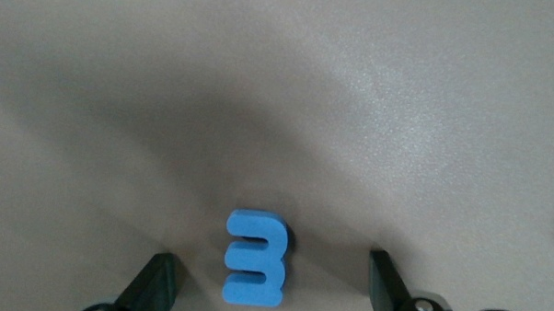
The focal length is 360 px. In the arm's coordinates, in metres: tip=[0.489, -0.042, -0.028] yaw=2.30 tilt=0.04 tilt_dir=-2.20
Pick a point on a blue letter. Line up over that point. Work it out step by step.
Blue letter: pixel (256, 259)
Spot straight below the gripper: (273, 261)
Gap right in the picture ≈ -0.004 m
Gap up in the picture ≈ 0.013 m
Picture right, in the arm's axes = (cos(yaw), sin(yaw)) = (cos(2.30), sin(2.30)) = (-0.666, 0.746)
Picture up, in the arm's axes = (-sin(yaw), cos(yaw)) = (-0.746, -0.666)
Move = gap right × picture right + gap up × picture up = -0.004 × (-0.666, 0.746) + 0.013 × (-0.746, -0.666) = (-0.007, -0.012) m
Target = tip + move = (0.489, -0.042) + (-0.007, -0.012) = (0.482, -0.054) m
Length of the move = √((-0.007)² + (-0.012)²) = 0.014 m
Lined up already (within 0.02 m)? 0.014 < 0.02, so yes
